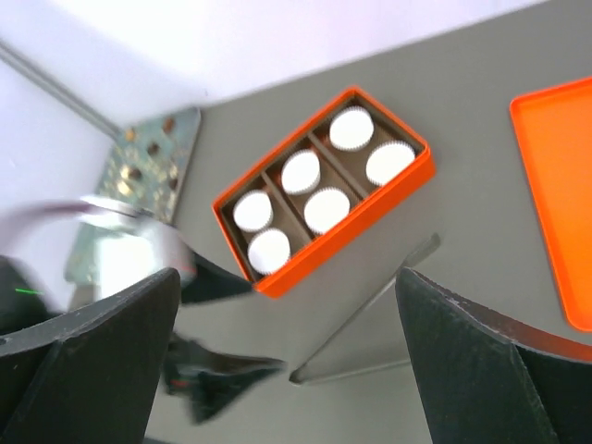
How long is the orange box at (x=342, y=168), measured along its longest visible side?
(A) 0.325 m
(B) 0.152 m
A

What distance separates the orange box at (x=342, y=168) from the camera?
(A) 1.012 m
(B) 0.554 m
B

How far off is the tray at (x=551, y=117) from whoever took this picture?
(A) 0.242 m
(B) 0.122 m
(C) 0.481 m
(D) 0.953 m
C

